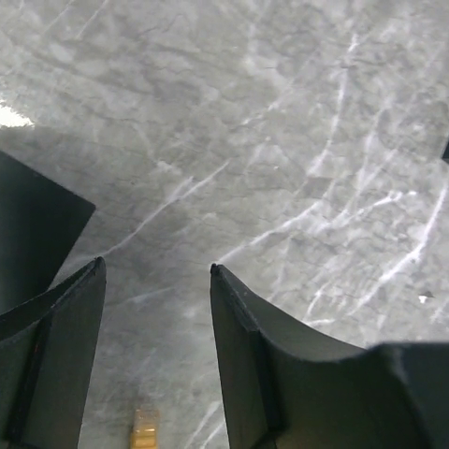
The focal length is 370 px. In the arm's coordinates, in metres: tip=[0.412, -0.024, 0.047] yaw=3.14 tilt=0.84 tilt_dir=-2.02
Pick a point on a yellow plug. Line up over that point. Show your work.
Yellow plug: at (145, 434)
Where the gripper would land: (131, 254)
Gap right in the image ≈ 0.004 m
Gap up in the image ≈ -0.095 m
Image right, in the arm's axes = (cos(yaw), sin(yaw)) = (cos(3.14), sin(3.14)) = (-1.000, 0.002)
Image up, in the arm's axes = (-sin(yaw), cos(yaw)) = (-0.002, -1.000)
Move = gap right · image right + gap up · image up = 0.004 · (-1.000, 0.002) + (-0.095) · (-0.002, -1.000) = (-0.004, 0.095) m
Target = tip + move = (0.412, -0.024) + (-0.004, 0.095) = (0.408, 0.071) m
Length of the move = √((-0.004)² + 0.095²) = 0.095 m
Lined up before moving (within 0.02 m)? 0.095 ≥ 0.02, so no
